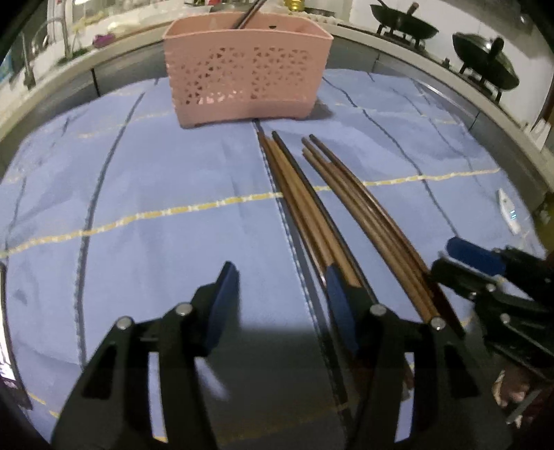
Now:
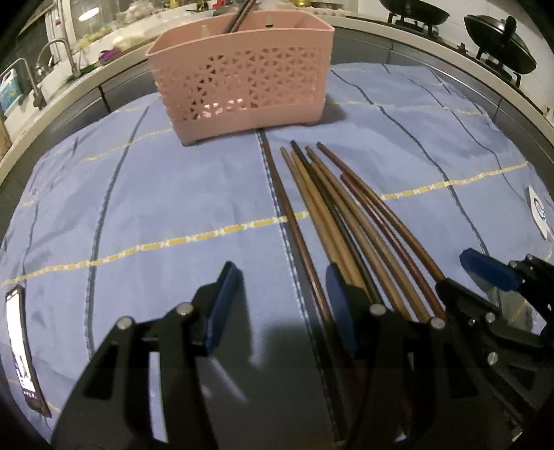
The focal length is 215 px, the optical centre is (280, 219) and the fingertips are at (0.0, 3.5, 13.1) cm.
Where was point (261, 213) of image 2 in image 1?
[258, 188]
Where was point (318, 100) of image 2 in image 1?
[310, 98]
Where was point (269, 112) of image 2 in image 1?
[266, 105]
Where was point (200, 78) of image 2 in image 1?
[209, 66]
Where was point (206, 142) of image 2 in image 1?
[205, 126]
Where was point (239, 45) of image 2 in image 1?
[247, 41]
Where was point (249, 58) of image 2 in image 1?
[255, 54]
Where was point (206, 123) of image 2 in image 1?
[208, 109]
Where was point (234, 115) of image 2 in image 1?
[235, 104]
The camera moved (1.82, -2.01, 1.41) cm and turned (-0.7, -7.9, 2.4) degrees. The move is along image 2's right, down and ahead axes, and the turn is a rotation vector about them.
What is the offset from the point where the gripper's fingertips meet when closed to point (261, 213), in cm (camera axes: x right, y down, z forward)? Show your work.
Match in image 1: (258, 188)
Lens distortion: small
Corrected for the turn = (258, 188) rotated by (0.7, 7.9, -2.4) degrees = (286, 186)
Disparity in y = 186 - 213 = -27 px
Pixels from centre = 186 - 219 = -33 px
Depth = (focal length * move down - pixels from centre * move ahead) / disparity = (215 * (-2.01) - (-33) * 1.41) / (-27) = (-432.15 - (-46.53)) / (-27) = -385.62 / (-27) = 14.3 cm
Right of the camera = (x - centre x) * depth / focal length = (261 - 280) * 14.3 / 215 = -1.3 cm
Down from the camera = (y - centre y) * depth / focal length = (213 - 219) * 14.3 / 215 = -0.4 cm
From the fingertips = (right, down, depth) - fingertips = (-1.3, -0.4, 14.3) - (0.0, 3.5, 13.1) = (-1.3, -3.9, 1.2) cm
If I closed now, would that point be between the fingertips? no
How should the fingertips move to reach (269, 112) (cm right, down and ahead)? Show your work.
Match in image 1: (266, 105)
Lens distortion: too large to triangulate
Estimated depth ~ 18.6 cm
Right of the camera ~ -1.0 cm
Down from the camera ~ -10.1 cm
From the fingertips = (right, down, depth) - fingertips = (-1.0, -10.1, 18.6) - (0.0, 3.5, 13.1) = (-1.0, -13.6, 5.5) cm
If I closed now, would that point be between the fingertips? no
